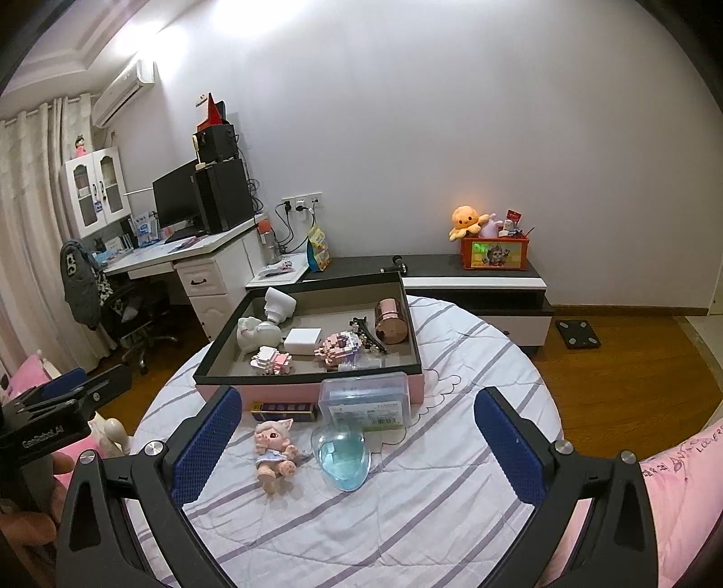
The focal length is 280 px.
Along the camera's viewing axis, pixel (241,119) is 1253 millimeters out.
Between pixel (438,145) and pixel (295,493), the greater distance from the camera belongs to pixel (438,145).
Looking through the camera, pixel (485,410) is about 96 millimeters away.
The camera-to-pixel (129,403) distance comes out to 1284 millimeters.
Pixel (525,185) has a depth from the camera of 1140 millimeters.
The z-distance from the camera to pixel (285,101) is 1166 millimeters.
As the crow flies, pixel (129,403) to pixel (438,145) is 2341 millimeters.
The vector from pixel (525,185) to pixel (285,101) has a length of 1351 millimeters.
